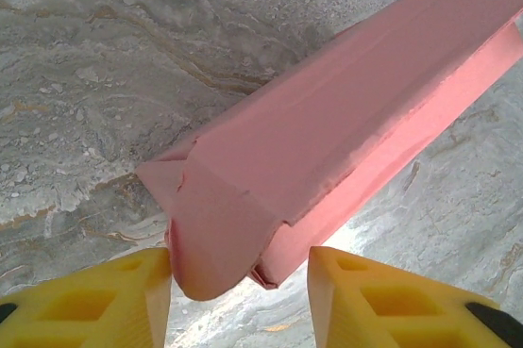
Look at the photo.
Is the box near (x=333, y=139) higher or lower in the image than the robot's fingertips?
higher

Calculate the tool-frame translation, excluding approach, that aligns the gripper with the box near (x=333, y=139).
2.3 centimetres to the right and 3.0 centimetres up

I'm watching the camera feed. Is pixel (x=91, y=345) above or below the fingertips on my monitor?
below

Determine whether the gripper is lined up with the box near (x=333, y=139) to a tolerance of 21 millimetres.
no

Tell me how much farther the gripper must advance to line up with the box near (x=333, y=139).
1.3 centimetres

